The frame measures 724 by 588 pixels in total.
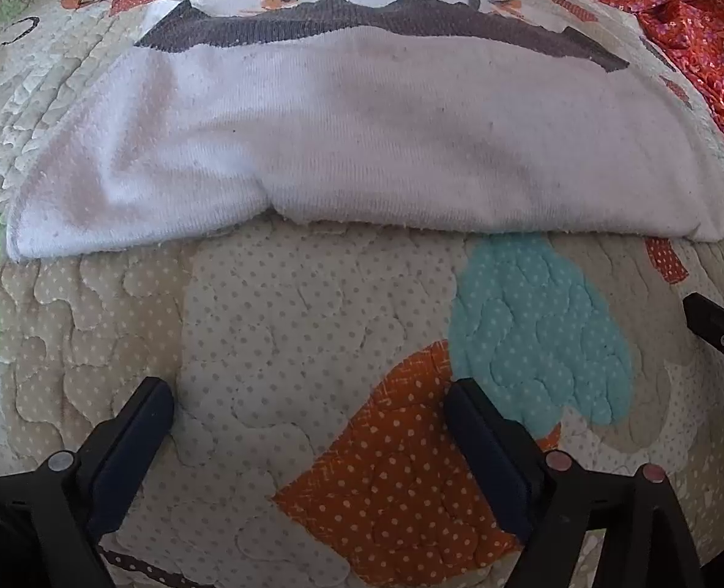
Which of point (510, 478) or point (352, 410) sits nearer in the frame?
point (510, 478)

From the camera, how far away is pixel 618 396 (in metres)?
0.122

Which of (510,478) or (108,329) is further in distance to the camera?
(108,329)

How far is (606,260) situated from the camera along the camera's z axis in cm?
15.0

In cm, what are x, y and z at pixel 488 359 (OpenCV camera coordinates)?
(4.4, 2.3, 12.4)

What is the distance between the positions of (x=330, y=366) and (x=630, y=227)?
0.512 feet

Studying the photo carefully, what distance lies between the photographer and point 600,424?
0.385 ft

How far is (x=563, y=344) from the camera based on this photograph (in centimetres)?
12.9

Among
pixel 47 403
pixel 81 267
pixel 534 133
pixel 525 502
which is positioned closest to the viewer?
pixel 525 502

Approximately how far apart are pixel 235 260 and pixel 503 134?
0.376 feet

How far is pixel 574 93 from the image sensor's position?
16.5cm

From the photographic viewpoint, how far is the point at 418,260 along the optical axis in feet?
0.453

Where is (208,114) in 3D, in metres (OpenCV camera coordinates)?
(-0.069, -0.084, 0.150)

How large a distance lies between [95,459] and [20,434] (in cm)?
6.9

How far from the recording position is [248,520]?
9.8 centimetres

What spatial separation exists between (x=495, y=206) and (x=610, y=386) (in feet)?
0.281

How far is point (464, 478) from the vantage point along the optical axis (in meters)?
0.109

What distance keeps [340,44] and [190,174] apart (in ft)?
0.347

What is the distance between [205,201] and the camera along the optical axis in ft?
0.381

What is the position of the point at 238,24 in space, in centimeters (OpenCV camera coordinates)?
(-6.9, -16.4, 17.6)

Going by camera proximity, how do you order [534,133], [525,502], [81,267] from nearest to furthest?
[525,502] < [81,267] < [534,133]

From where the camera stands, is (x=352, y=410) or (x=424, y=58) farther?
(x=424, y=58)

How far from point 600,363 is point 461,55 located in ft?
0.506
